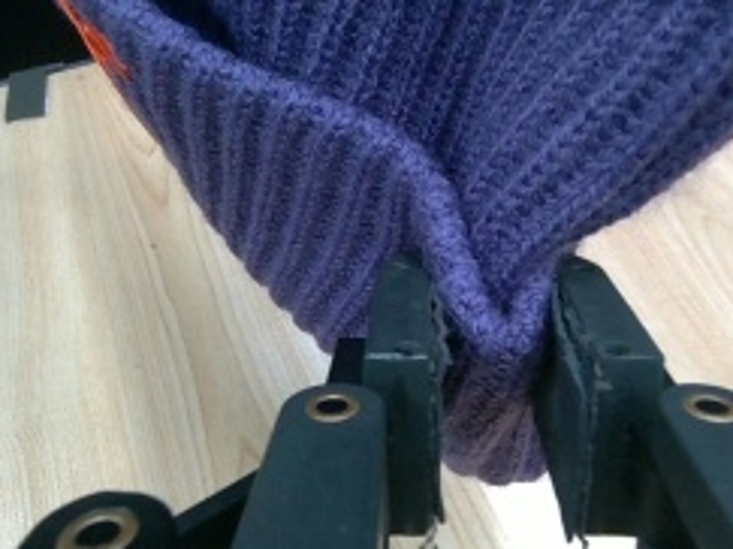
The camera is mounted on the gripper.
Prompt: Distance of the spot at (x=496, y=541) from the lens?
Response: 0.220 metres.

Prompt: Distance of the spot at (x=728, y=263) from the lens?
Response: 0.282 metres.

Prompt: I need to know which is nearer the camera, the spot at (x=10, y=152) or the spot at (x=625, y=4).
Response: The spot at (x=625, y=4).

Prompt: Checking: how far is the spot at (x=538, y=188) from my camera right now?
Response: 0.086 metres.

Prompt: How far is the spot at (x=10, y=152) to the spot at (x=496, y=541)?
Response: 0.318 metres.

Prompt: Between the spot at (x=538, y=188) and the spot at (x=429, y=420), how far is it?
Response: 0.034 metres.

